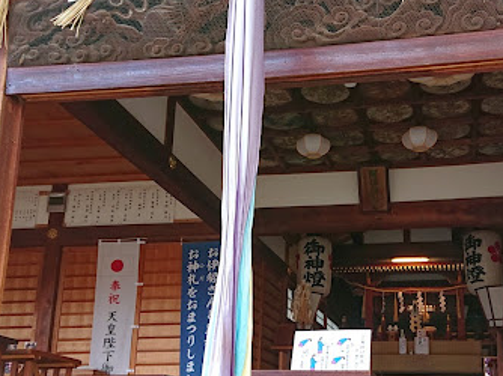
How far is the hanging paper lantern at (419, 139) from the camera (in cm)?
696.9
